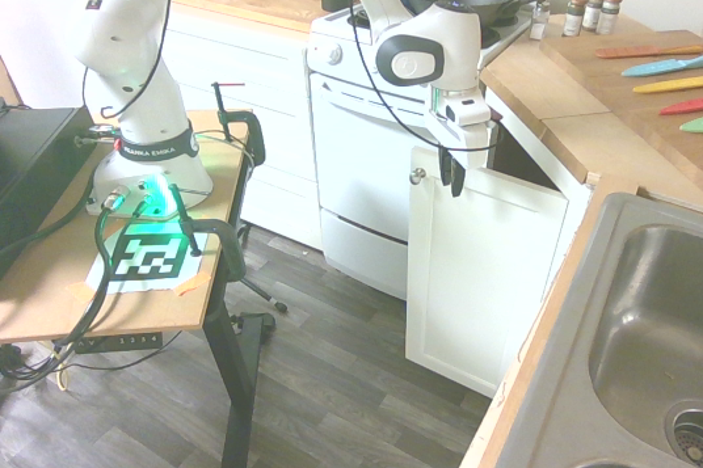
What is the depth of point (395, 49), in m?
0.805
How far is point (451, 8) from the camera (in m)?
0.807
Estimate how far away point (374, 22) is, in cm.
90.0
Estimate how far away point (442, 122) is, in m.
0.952
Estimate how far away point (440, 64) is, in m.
0.826
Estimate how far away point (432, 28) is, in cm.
81.3
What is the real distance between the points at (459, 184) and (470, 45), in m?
0.267
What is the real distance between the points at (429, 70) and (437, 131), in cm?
17.2
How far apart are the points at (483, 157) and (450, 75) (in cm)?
14.8
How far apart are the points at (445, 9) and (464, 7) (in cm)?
3.5
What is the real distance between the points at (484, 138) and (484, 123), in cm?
2.5
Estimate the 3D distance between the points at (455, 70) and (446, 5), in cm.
10.0
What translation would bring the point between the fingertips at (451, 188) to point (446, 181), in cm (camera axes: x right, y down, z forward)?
-1.0, -1.3, 0.7
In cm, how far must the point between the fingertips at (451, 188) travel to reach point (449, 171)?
3.4
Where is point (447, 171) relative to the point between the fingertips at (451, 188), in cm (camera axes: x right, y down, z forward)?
-0.8, -3.3, -0.5
